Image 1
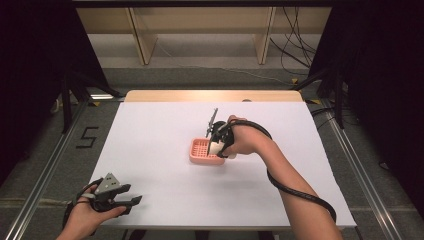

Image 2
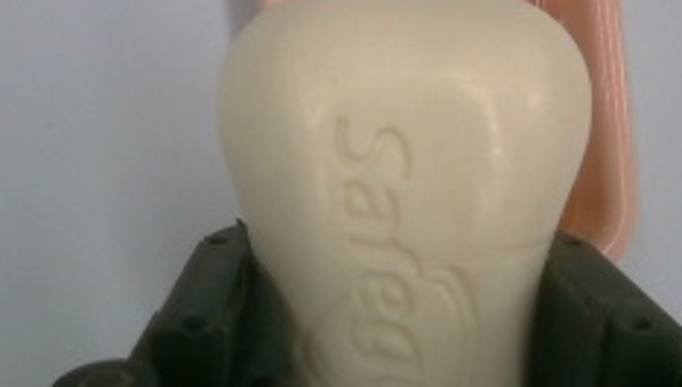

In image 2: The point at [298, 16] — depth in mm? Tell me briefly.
The distance between the lens and the point at [298, 16] is 82mm.
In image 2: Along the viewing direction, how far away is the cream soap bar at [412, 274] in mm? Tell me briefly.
The range from the camera to the cream soap bar at [412, 274] is 79mm.
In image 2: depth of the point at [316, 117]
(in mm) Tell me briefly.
The camera is separated from the point at [316, 117] by 78mm.
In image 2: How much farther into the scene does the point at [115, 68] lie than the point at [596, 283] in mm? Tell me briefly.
Behind the point at [596, 283], at a greater camera distance, sits the point at [115, 68], by 86mm.
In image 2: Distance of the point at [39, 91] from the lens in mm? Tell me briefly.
From the lens, the point at [39, 91] is about 165mm away.
